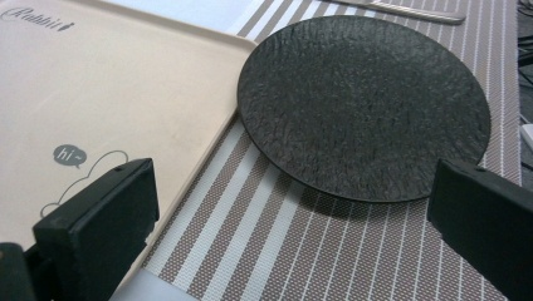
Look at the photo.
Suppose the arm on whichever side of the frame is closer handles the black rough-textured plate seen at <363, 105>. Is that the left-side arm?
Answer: no
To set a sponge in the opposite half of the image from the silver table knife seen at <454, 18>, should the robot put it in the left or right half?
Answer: left
